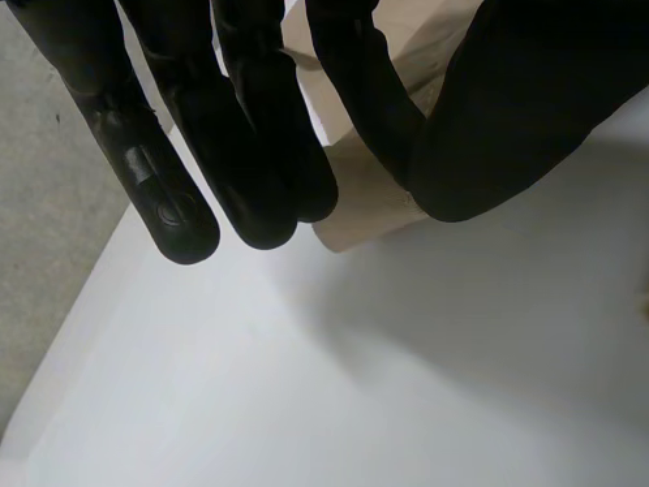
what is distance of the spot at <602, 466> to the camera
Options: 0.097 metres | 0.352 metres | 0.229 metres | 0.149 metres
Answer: 0.097 metres
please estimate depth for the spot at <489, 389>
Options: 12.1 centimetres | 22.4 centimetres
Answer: 12.1 centimetres
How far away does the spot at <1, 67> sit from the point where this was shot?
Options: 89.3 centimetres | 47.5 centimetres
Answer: 47.5 centimetres
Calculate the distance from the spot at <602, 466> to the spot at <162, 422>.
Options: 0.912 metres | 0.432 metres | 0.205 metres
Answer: 0.205 metres
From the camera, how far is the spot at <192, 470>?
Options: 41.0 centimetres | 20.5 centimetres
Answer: 20.5 centimetres
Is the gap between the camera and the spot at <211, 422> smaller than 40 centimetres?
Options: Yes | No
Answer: Yes
